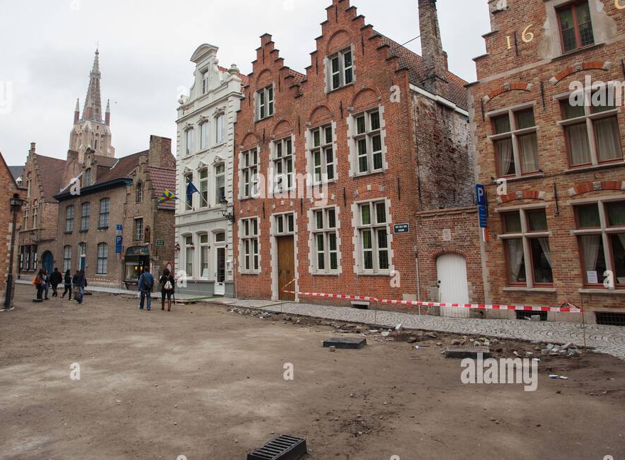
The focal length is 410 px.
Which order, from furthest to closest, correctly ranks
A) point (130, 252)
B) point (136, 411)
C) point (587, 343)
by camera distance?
1. point (130, 252)
2. point (587, 343)
3. point (136, 411)

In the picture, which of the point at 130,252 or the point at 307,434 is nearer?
the point at 307,434

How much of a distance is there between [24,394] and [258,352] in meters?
4.63

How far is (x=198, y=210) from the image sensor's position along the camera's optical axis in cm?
2504

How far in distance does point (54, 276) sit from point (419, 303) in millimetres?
21734

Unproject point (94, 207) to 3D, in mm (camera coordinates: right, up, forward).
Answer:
(-18397, 1876, 33571)

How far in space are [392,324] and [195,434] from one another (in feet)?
30.2

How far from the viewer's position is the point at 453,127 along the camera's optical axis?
1856 centimetres

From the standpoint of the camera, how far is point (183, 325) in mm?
13578

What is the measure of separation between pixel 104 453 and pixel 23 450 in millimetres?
939

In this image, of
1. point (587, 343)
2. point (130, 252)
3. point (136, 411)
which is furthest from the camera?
point (130, 252)

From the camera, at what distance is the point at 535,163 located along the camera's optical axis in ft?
44.9

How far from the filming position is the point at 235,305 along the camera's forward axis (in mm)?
18881

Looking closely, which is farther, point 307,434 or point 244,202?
point 244,202

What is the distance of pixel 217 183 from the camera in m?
24.4

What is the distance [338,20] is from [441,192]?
29.9 ft

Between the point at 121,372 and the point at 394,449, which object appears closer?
the point at 394,449

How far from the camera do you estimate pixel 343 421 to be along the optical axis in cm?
532

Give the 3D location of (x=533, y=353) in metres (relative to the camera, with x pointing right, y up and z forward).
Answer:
(4.78, -2.68, 9.30)

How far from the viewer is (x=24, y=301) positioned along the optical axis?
21820 mm

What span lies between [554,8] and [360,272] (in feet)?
36.6

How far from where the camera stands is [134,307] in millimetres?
19114

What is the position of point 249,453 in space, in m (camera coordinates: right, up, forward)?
(-0.61, -2.13, 3.95)
